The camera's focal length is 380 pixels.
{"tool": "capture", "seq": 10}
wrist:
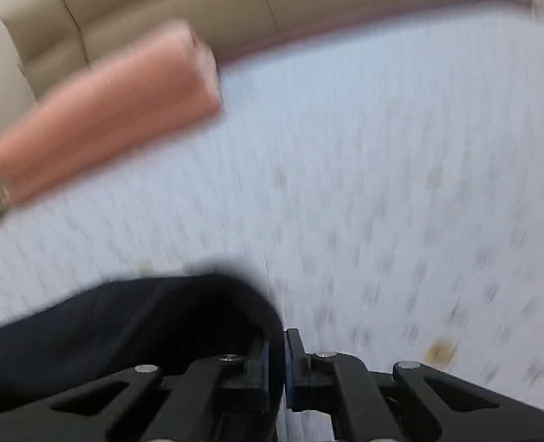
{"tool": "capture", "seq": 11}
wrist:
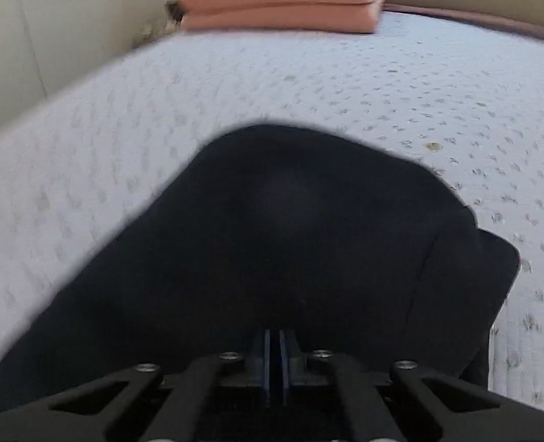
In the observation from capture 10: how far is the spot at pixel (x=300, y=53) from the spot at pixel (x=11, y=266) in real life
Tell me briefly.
~91.6 centimetres
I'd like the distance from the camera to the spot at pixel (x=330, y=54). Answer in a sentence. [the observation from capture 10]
It's roughly 93.3 centimetres from the lens.
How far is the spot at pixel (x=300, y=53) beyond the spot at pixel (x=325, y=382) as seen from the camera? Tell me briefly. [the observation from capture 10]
Roughly 94.5 centimetres farther from the camera.
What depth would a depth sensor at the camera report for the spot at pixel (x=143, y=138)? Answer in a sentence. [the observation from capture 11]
Its depth is about 48.9 centimetres.
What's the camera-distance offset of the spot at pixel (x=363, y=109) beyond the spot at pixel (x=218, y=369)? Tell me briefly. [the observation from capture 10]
About 48.3 centimetres.
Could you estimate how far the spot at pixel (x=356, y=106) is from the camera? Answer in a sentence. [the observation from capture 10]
It's roughly 59.5 centimetres from the lens.
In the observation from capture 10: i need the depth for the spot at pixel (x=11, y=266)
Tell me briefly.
Approximately 57.3 centimetres.
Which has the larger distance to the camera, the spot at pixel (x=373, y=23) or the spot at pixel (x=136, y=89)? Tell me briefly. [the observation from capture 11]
Looks like the spot at pixel (x=373, y=23).
